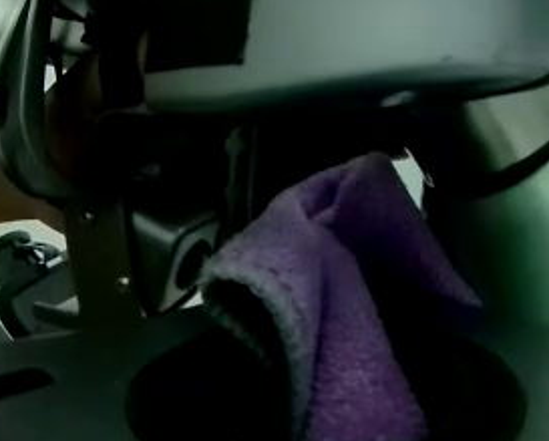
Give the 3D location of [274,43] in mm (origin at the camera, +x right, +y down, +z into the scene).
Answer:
(-1, -33, 52)

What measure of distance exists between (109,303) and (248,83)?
4.04 inches

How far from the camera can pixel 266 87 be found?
5.5 cm

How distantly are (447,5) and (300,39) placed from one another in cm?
2.8

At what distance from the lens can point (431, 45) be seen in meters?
0.04

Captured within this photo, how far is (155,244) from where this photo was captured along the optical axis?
111 mm

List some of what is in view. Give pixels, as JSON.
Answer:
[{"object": "purple cloth", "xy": [336, 321]}]

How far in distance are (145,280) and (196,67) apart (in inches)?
3.29

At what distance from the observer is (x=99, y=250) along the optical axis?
113 millimetres

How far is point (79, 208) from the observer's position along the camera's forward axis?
0.361 feet

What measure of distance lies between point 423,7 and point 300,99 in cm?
2.9

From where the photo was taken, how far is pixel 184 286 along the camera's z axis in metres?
0.12

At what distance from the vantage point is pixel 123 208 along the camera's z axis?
0.11 metres

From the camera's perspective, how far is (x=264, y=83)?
0.06 meters

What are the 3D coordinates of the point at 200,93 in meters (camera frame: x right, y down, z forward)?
(-0.016, -0.026, 0.060)
